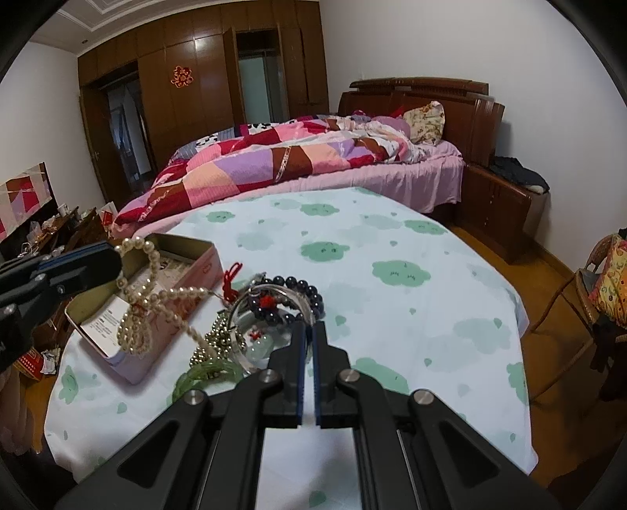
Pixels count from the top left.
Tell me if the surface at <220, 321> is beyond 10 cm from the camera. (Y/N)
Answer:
Y
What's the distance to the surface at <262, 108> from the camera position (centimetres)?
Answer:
334.3 cm
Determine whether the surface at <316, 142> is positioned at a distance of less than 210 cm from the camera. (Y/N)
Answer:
Y
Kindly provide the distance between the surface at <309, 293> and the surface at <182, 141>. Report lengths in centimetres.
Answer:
336.7 cm
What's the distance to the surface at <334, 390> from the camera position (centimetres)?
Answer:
7.5 cm
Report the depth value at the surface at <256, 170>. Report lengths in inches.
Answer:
37.1 in
